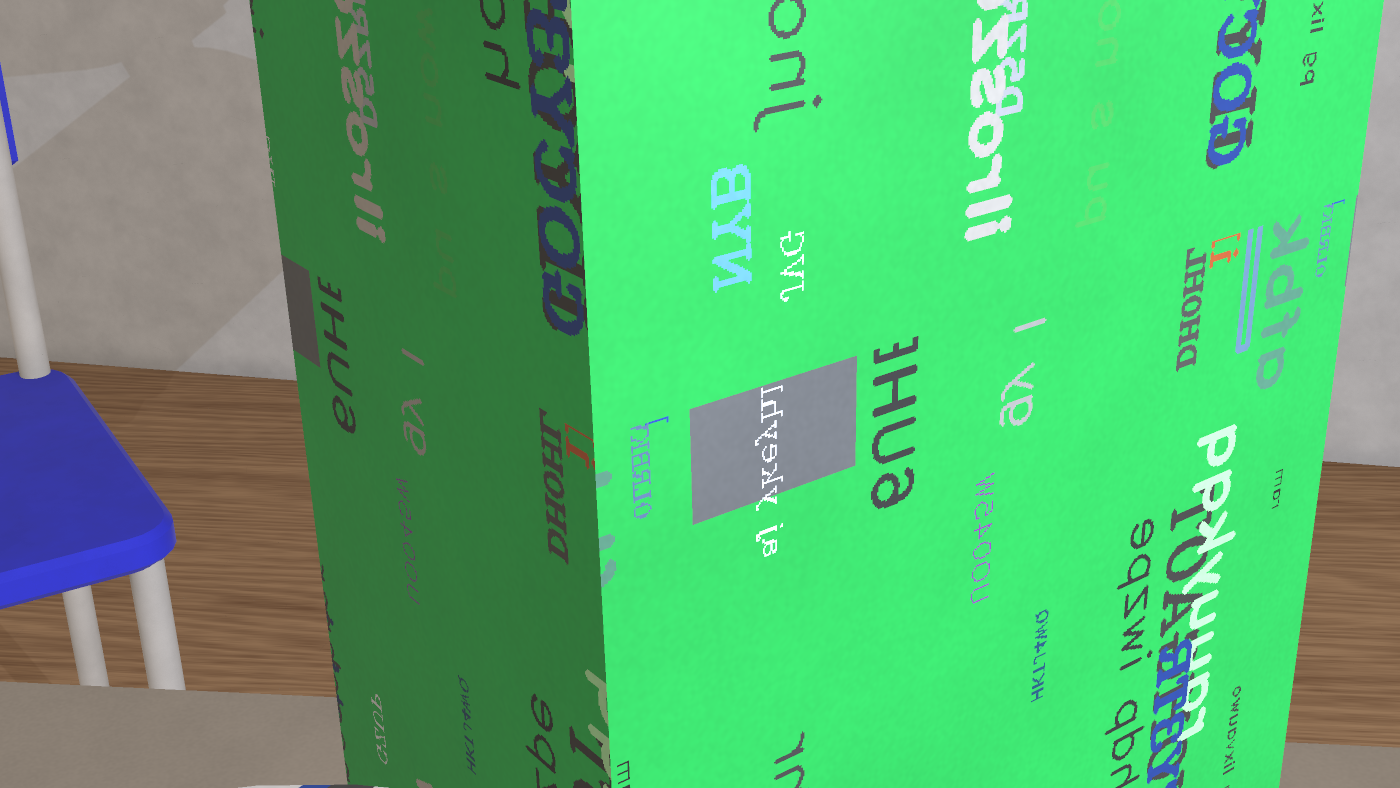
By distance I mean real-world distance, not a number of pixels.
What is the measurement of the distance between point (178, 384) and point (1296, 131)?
278.4 cm

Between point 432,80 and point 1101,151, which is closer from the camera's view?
point 432,80

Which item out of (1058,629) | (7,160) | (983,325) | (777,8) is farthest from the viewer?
(7,160)

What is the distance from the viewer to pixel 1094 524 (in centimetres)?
18.8

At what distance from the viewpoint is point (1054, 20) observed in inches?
6.28

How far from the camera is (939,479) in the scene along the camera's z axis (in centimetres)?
17.0

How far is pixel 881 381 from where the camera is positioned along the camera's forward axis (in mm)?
160

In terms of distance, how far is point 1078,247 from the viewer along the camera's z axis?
17.2 cm

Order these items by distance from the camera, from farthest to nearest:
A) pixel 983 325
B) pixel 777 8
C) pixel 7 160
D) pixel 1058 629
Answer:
pixel 7 160, pixel 1058 629, pixel 983 325, pixel 777 8

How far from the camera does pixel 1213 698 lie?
0.702 ft

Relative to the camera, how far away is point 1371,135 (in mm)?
2271

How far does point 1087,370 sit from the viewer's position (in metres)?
0.178

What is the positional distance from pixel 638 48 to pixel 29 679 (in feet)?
6.770

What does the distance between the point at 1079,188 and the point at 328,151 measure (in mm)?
74

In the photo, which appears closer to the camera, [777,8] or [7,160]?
[777,8]

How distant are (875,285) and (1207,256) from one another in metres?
0.048

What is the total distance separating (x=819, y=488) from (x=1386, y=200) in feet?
7.666

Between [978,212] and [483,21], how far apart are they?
5.0cm

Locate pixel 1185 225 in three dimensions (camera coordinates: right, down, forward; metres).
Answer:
(0.051, -0.018, 0.181)

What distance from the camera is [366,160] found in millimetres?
164

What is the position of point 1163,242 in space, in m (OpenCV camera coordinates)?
(0.048, -0.016, 0.179)

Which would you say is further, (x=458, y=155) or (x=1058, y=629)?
(x=1058, y=629)

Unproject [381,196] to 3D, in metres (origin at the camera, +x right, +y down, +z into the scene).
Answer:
(-0.030, -0.019, 0.163)
